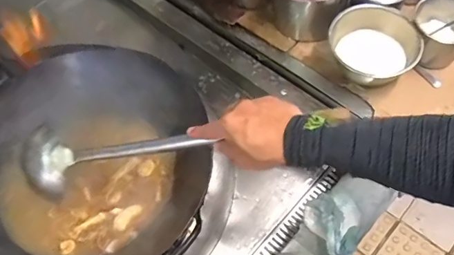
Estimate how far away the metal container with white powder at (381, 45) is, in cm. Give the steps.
Opposite edges: (328, 43), (423, 43)
Physical size ≈ 18.1 cm
Size in the image = 423 - 328 = 95 px
Focal length ≈ 410 px
Distance = focal length · physical size / size in the image = 410 · 18.1 / 95 = 78.1 cm
